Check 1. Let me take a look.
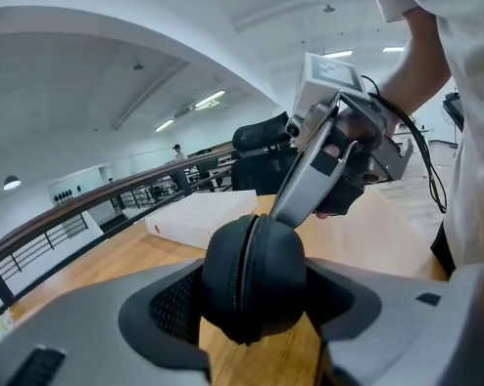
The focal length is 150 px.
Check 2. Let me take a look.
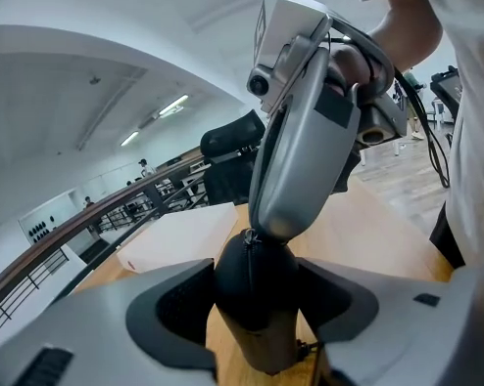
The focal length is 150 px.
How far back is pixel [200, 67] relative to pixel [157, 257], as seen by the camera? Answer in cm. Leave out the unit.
164.4
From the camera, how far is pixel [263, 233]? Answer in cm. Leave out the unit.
8.2
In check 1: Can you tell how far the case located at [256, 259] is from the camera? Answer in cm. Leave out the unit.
8.3
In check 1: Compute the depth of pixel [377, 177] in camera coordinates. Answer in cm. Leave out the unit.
11.9
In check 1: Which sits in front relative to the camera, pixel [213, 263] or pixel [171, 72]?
pixel [213, 263]
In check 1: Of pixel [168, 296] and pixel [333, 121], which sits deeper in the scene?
pixel [333, 121]
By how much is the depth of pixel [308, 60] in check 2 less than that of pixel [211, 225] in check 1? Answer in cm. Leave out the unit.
24.7
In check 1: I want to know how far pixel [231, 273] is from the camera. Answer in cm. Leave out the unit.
8.3
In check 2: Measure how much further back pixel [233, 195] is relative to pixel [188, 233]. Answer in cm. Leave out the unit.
41.6
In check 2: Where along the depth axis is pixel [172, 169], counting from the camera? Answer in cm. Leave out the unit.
117.2
